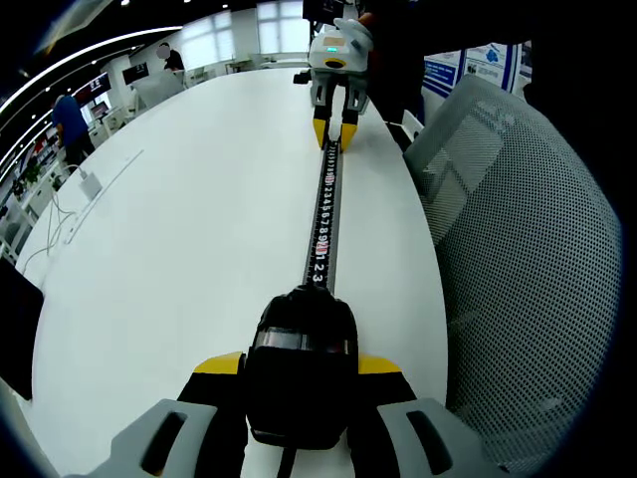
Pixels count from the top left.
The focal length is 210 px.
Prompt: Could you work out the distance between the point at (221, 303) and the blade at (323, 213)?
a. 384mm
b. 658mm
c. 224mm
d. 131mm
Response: d

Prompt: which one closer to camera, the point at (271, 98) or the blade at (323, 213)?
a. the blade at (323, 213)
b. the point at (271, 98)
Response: a

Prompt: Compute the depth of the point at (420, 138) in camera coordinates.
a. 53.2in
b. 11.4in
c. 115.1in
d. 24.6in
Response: b

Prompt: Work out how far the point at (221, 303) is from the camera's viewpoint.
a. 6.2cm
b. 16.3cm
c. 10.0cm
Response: b

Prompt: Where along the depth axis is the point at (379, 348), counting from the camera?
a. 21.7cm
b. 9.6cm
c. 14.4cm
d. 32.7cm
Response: c

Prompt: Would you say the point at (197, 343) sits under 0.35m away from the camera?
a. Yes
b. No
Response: a

